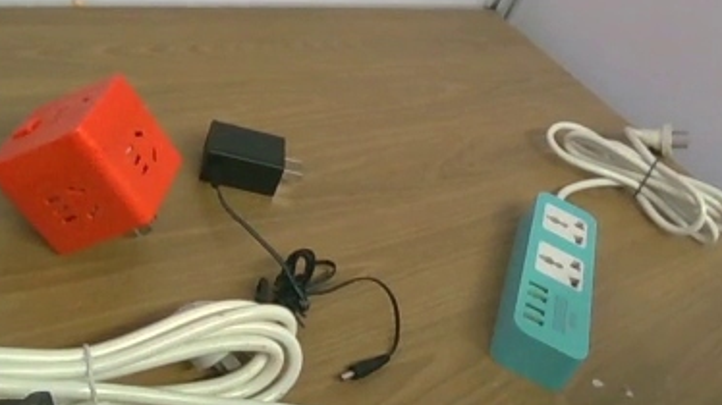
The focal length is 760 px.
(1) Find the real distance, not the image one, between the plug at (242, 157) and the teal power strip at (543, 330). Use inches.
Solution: roughly 8.2 inches
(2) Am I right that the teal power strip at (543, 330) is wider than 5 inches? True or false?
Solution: false
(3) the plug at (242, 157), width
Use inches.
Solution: roughly 1.5 inches
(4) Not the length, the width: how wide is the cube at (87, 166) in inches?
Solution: roughly 3.0 inches
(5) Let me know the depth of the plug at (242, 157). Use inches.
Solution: roughly 18.3 inches
